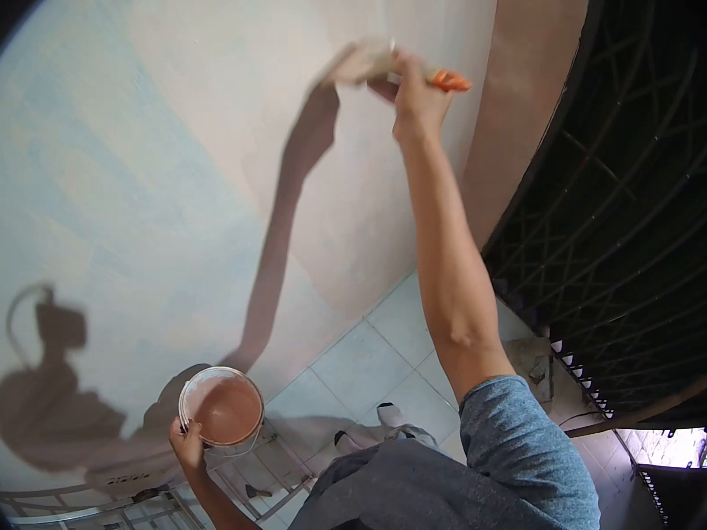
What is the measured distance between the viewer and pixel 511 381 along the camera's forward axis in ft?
0.693

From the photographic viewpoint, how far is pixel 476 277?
0.285 m

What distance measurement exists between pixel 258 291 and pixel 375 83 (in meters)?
0.485

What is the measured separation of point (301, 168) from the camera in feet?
1.461

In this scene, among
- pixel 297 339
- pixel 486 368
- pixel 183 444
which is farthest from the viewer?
pixel 297 339

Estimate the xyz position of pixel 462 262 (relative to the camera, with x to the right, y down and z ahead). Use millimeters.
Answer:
(121, -3, 286)

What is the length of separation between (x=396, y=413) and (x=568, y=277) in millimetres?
994

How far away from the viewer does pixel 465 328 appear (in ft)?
0.950

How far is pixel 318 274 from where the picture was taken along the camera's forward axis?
0.747 meters

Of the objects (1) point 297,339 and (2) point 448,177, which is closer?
(2) point 448,177

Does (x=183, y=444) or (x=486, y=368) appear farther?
(x=183, y=444)

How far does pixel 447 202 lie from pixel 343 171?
30.0 centimetres

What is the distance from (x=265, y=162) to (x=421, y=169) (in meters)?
0.236

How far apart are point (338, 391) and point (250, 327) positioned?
808 mm

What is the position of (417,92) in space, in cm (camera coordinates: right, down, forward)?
(7.0, -19.2, 25.2)

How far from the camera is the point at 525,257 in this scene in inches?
40.48

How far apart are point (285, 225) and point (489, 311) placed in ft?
1.291

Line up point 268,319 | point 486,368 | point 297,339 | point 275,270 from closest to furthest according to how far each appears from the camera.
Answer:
point 486,368 → point 275,270 → point 268,319 → point 297,339

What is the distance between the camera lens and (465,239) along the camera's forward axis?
0.944ft

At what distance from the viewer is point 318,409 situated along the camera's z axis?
124.3cm

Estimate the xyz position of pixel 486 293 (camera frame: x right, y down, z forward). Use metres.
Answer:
(0.153, 0.031, 0.287)

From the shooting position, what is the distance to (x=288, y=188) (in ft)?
1.503
